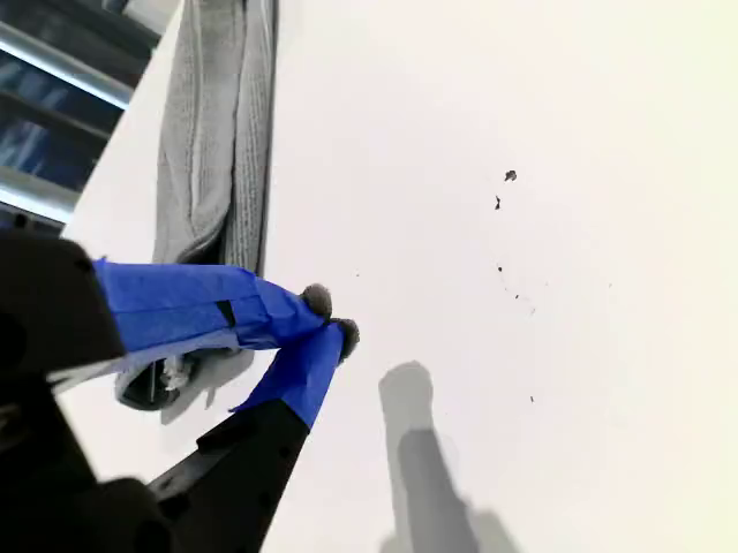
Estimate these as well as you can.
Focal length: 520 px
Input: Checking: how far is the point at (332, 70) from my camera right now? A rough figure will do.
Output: 242 mm.
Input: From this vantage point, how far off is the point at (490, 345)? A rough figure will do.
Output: 130 mm.
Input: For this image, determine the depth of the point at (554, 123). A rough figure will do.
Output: 137 mm.
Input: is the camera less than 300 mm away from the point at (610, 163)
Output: Yes.
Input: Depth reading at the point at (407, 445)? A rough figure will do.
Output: 139 mm.
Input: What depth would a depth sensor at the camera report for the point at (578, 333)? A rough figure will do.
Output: 114 mm.
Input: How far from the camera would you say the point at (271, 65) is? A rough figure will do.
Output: 305 mm.
